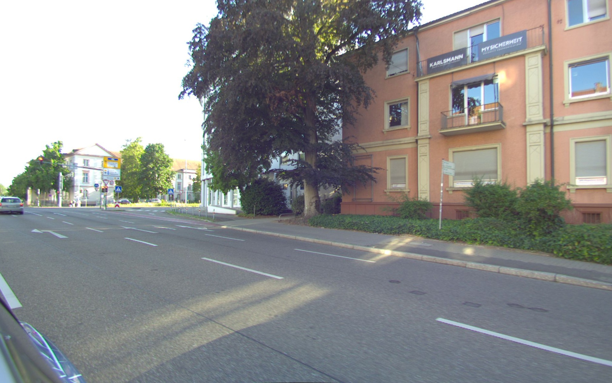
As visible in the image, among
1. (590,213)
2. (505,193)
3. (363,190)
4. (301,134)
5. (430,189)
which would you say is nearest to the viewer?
(505,193)

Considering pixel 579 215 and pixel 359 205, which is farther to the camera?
pixel 359 205

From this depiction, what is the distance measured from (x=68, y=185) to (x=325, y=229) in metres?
83.8

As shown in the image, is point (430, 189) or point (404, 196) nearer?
point (404, 196)

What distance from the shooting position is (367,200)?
20621mm

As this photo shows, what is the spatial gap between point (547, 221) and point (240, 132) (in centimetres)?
1605

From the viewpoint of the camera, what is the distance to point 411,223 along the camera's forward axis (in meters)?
14.0

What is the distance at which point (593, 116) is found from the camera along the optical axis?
13471 mm

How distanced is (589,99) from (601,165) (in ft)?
9.14

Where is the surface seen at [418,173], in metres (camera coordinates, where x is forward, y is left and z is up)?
(18.35, -6.74, 0.97)

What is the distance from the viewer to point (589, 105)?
44.6ft

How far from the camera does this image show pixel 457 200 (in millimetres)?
16384

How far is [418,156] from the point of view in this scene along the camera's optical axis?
18.3 meters

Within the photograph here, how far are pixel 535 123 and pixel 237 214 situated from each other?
2581 cm

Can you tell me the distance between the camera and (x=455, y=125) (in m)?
16.6

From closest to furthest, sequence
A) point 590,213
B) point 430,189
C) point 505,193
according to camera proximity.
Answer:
point 505,193
point 590,213
point 430,189

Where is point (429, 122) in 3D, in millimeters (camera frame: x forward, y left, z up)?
(17443, -7051, 3618)

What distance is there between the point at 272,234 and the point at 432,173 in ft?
30.5

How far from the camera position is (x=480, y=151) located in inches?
627

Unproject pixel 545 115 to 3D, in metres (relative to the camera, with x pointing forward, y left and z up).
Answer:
(14.58, -11.20, 3.33)

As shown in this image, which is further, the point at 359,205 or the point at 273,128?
the point at 359,205

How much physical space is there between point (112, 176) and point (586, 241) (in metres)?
48.2

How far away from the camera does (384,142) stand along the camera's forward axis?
19892 millimetres
